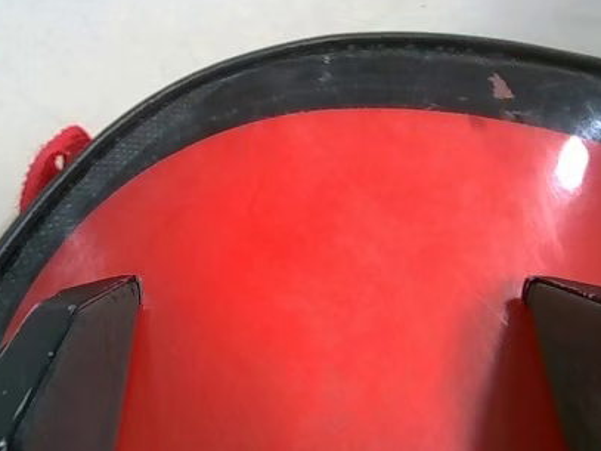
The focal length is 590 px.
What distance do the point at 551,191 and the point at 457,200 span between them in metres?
0.021

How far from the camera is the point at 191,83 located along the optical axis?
0.425ft

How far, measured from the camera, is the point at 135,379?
0.095 metres

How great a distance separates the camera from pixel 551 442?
0.299ft

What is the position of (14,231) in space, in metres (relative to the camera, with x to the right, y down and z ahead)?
(-0.053, 0.001, 0.106)

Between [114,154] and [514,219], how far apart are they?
0.082m

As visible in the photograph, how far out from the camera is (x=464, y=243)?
0.369 ft

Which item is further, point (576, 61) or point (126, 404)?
point (576, 61)

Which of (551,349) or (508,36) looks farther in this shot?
(508,36)

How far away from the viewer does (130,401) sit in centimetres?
9.3

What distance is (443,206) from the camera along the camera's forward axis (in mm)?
118

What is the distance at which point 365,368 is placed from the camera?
9.9cm

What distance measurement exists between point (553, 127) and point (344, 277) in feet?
0.202

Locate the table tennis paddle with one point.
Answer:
(344,274)

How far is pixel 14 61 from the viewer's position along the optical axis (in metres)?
0.146

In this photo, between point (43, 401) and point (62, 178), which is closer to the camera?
point (43, 401)

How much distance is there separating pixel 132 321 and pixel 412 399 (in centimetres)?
4.9

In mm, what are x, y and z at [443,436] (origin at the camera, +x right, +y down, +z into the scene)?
(23, 34, 92)
